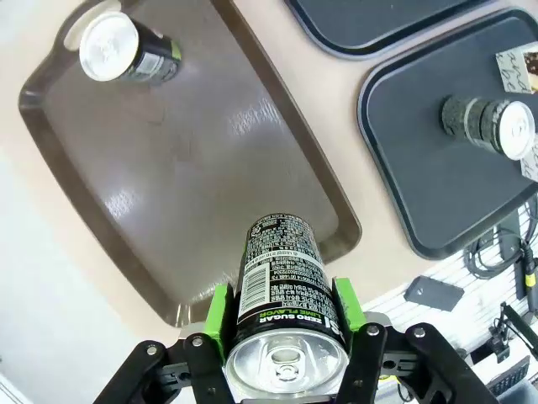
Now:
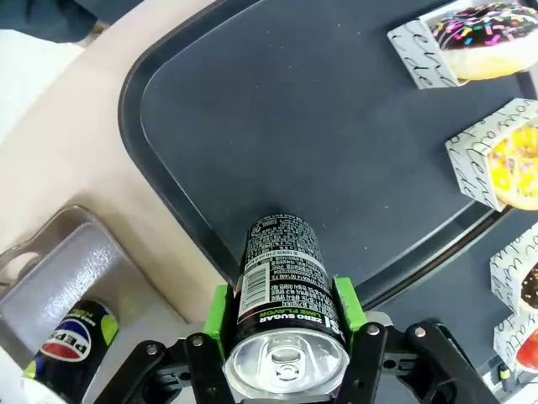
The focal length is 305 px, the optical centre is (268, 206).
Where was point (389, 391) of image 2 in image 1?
[432, 191]
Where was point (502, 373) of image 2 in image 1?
[527, 278]
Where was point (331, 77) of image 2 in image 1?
out of view
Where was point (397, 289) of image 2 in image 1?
[423, 52]
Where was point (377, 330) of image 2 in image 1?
on the gripper
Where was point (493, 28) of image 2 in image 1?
out of view
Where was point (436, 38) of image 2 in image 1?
out of view
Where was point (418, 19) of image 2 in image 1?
out of view
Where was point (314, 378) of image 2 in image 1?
moved
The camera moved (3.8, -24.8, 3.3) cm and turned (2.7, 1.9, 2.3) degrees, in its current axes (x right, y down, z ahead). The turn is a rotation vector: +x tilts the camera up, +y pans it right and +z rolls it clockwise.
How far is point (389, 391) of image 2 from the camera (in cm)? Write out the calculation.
Same point in image 1: (432, 191)
Lens distortion: too large to triangulate
Depth by eye ~ 31.9 cm
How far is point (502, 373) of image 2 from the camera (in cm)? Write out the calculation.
Same point in image 1: (527, 278)
Lens distortion: too large to triangulate
Depth by eye ~ 53.1 cm
